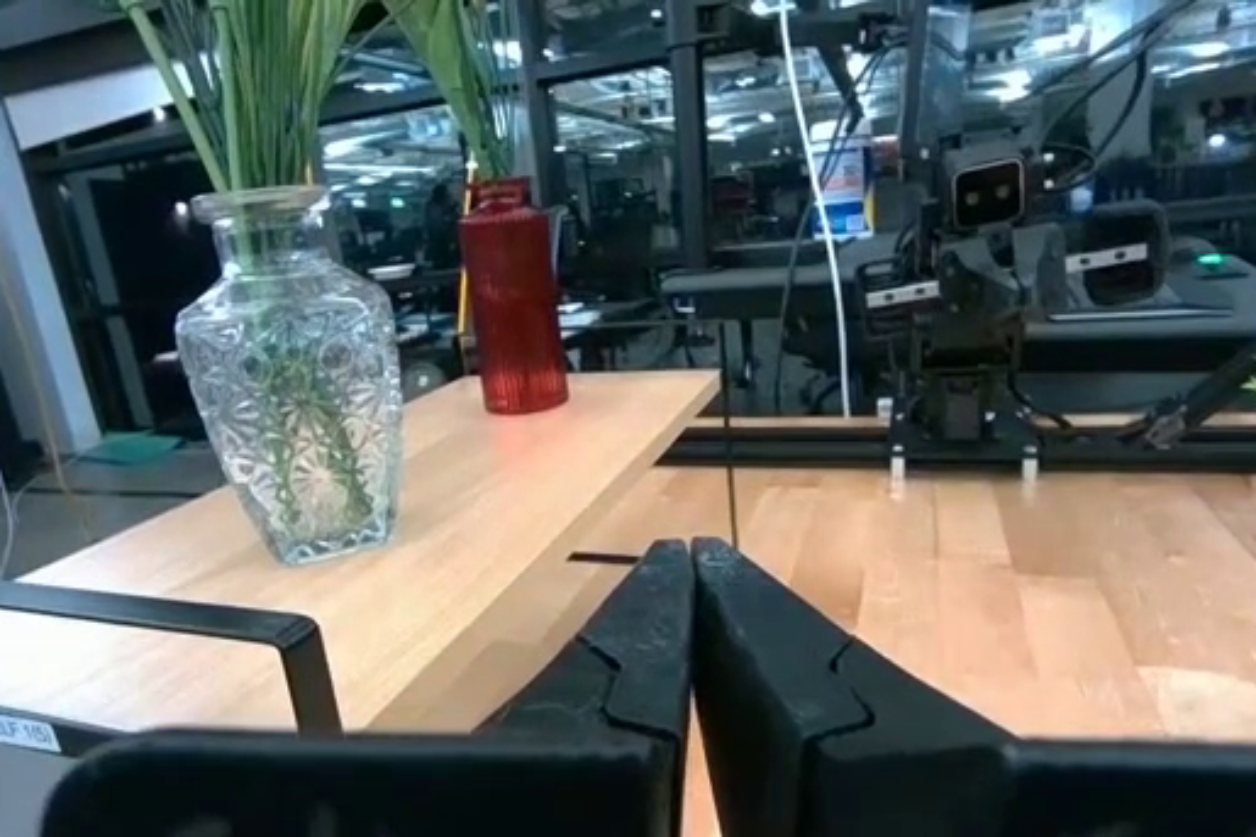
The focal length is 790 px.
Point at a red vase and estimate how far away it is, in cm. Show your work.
Pixel: (503, 230)
Opposite edges: (471, 302), (556, 290)
Size in pixels = sqrt((556 - 471)^2 + (302 - 290)^2) = 86 px
True size ≈ 5.0 cm
Distance from the camera = focal length * true size / size in pixels = 790 * 5.0 / 86 = 45.9 cm
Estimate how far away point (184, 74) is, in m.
0.255
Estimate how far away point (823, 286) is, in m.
1.038
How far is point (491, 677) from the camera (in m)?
0.466
